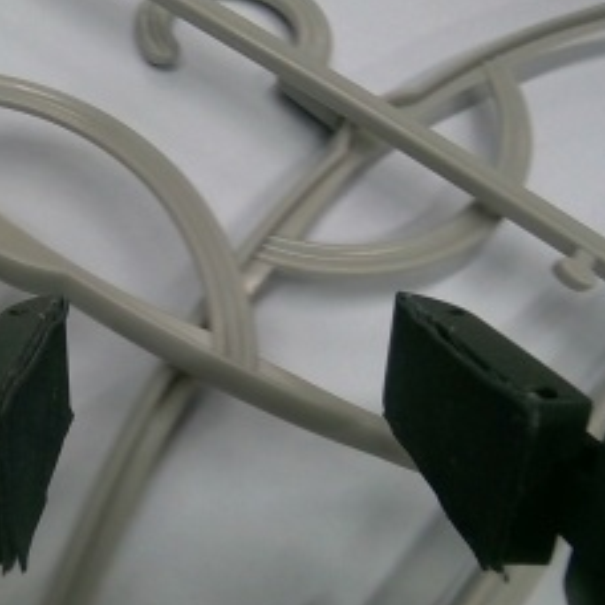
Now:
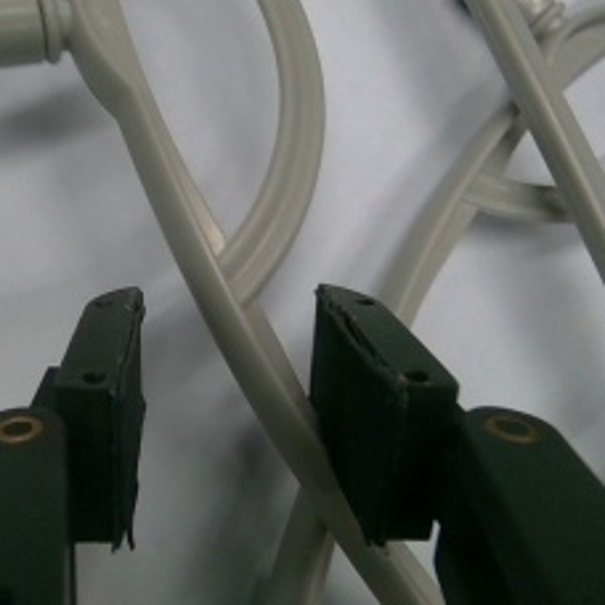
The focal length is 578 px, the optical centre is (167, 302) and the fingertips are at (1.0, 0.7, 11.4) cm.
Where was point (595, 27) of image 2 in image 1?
[401, 107]
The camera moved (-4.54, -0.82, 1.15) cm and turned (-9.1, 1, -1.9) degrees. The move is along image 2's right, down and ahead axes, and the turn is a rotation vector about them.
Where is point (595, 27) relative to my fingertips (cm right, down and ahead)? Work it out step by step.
Same point in image 1: (401, 107)
Lens distortion: small
Corrected for the turn = (401, 107) rotated by (9.1, -1, 1.9) degrees = (413, 8)
Disparity in x = 413 − 595 = -182 px
Pixels from centre = 413 − 167 = 246 px
Depth = (focal length × move right − pixels from centre × move ahead) ÷ disparity = (578 × (-4.54) − 246 × 1.15) ÷ (-182) = (-2624.12 − 282.9) ÷ (-182) = -2907.02 ÷ (-182) = 16.0 cm
Right of the camera ≈ 12.0 cm
Down from the camera ≈ -7.7 cm
From the fingertips = (right, down, depth) − fingertips = (12.0, -7.7, 16.0) − (1.0, 0.7, 11.4) = (11.0, -8.4, 4.6) cm
Between the fingers? no
